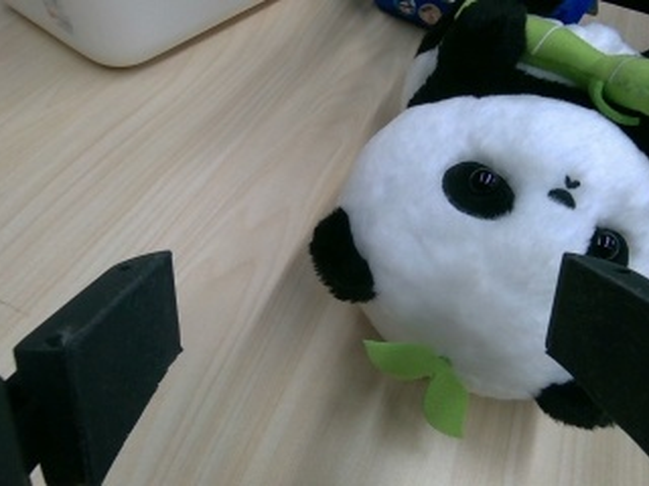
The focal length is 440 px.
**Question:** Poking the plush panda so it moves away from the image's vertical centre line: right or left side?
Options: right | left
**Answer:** left

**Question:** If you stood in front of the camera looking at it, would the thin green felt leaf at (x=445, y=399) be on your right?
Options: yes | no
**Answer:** no

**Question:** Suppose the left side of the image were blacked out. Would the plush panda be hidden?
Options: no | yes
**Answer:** no

